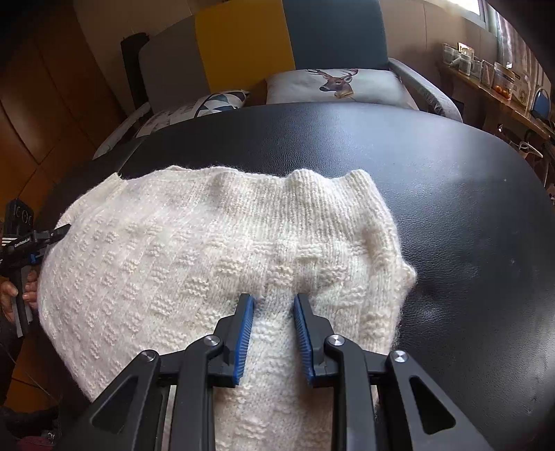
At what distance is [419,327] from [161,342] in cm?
17.2

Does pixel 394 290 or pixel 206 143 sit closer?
pixel 394 290

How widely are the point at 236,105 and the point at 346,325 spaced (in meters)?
0.81

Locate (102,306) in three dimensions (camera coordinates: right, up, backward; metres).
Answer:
(-0.127, -0.048, -0.117)

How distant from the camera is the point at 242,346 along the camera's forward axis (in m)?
0.08

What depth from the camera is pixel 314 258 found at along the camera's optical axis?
124 mm

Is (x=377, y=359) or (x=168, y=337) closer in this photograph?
(x=377, y=359)

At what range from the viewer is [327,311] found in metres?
0.10

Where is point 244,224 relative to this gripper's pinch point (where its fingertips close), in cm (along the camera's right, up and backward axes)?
(-2.1, 4.9, -2.3)

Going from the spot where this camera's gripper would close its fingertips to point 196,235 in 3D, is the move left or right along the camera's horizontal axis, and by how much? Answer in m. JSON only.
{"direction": "left", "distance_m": 0.058}

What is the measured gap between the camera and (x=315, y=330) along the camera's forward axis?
8.4 cm

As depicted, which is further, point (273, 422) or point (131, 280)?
point (131, 280)

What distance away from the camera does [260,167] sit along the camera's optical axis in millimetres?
240

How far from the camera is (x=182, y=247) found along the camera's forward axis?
144 millimetres

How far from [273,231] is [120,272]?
4.86 inches

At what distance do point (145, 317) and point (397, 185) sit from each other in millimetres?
247

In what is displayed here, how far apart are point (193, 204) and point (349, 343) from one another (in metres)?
0.16

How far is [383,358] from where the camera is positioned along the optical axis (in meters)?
0.07

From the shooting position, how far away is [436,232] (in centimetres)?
15.3

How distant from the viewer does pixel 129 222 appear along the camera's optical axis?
6.80 inches

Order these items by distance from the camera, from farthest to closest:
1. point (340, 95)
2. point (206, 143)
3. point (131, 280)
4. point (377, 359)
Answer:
point (340, 95)
point (206, 143)
point (131, 280)
point (377, 359)

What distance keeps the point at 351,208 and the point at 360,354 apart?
4.03 inches

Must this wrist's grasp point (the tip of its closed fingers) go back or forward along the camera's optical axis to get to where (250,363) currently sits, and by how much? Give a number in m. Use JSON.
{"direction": "back", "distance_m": 0.036}

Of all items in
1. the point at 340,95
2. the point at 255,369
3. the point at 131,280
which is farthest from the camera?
the point at 340,95

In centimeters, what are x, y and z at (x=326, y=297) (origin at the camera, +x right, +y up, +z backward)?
(2.9, -3.0, -11.0)

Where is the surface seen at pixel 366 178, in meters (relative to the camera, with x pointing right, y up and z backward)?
(0.077, 0.053, -0.159)

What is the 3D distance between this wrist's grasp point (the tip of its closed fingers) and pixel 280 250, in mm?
32
